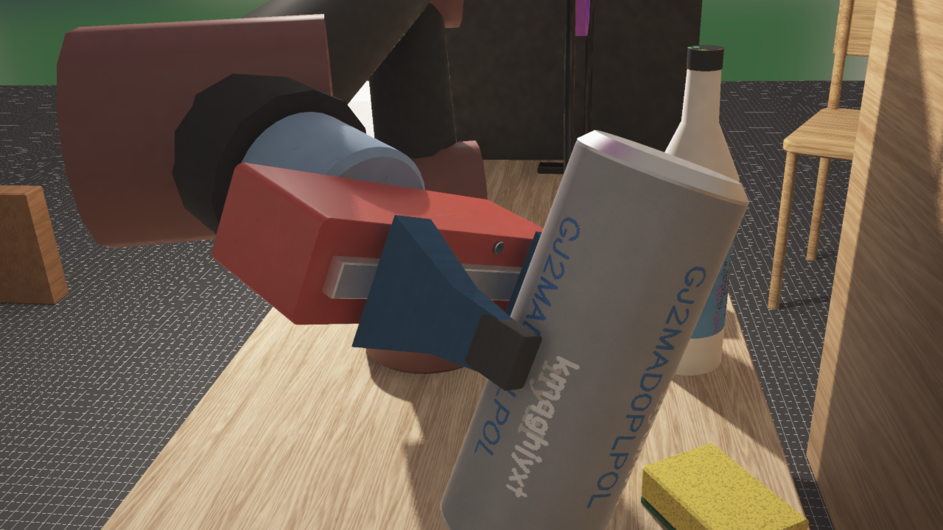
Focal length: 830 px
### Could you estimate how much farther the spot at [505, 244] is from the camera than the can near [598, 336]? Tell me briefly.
Close to 3.1in.

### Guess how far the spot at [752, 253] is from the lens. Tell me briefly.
That's 101.3in.

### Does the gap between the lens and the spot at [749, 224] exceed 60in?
Yes.

